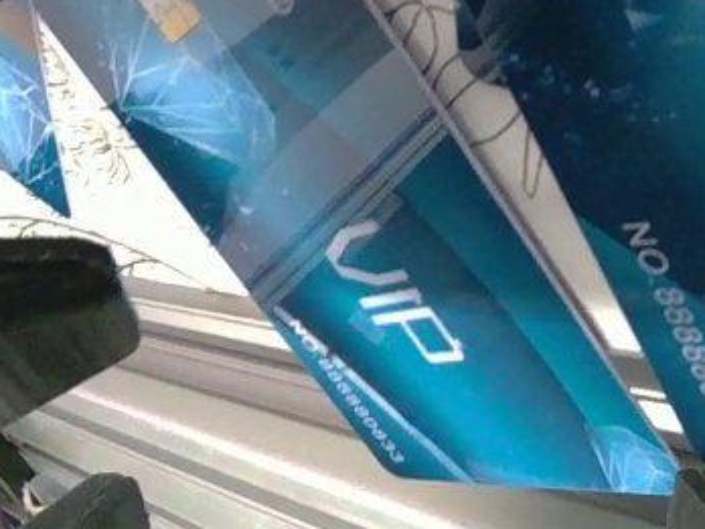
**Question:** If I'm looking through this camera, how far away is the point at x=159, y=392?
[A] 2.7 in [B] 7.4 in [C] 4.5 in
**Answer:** [B]

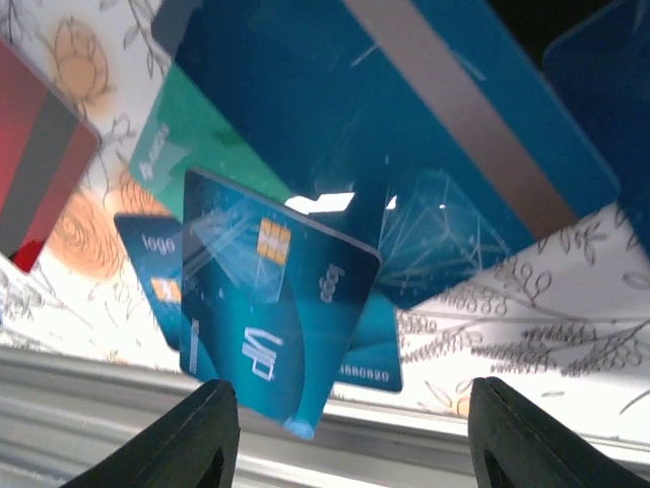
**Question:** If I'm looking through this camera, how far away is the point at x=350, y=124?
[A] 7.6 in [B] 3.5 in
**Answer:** [B]

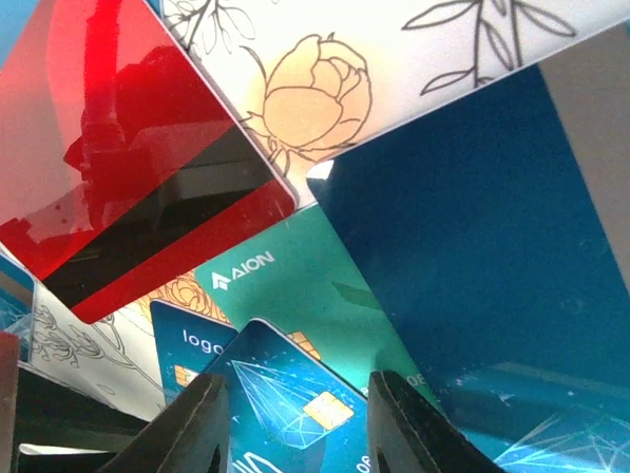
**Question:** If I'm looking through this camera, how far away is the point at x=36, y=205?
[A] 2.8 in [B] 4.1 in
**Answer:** [B]

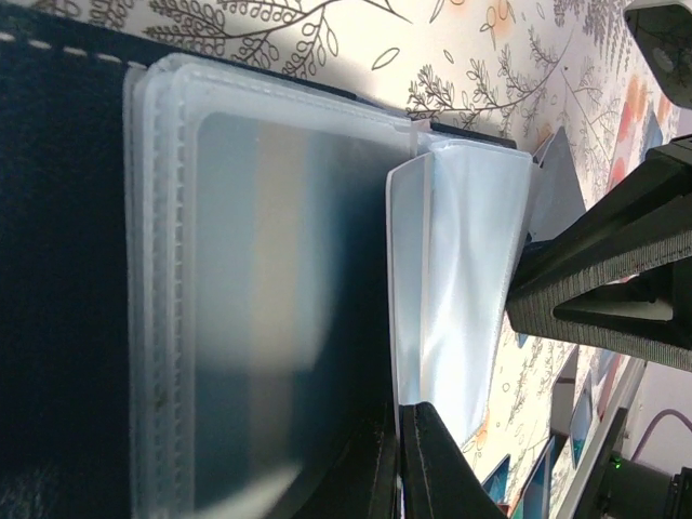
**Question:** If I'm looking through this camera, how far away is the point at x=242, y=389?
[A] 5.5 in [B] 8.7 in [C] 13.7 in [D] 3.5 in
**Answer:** [D]

